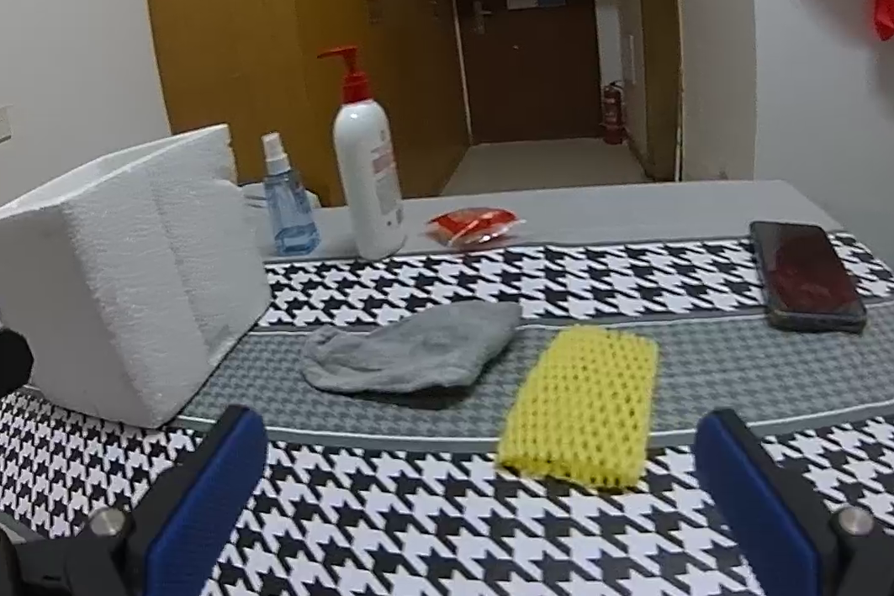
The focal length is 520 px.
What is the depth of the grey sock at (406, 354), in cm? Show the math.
Real size ≈ 14.0 cm
Opposite edges: (301, 370), (513, 338)
Size in pixels = √((513 − 301)² + (370 − 338)²) = 214 px
Distance = focal length × real size / size in pixels = 520 × 14.0 / 214 = 34.0 cm
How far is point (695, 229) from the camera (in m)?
0.464
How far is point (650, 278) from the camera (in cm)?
39.2
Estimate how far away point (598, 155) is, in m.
3.444
